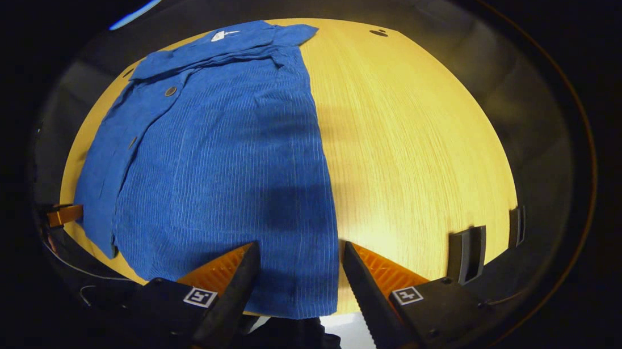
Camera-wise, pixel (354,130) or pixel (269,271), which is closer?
pixel (269,271)

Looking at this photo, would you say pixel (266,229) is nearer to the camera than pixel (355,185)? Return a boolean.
true

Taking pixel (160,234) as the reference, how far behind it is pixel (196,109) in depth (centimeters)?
approx. 5.3 cm

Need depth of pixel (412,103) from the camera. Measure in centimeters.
approx. 20.3 cm

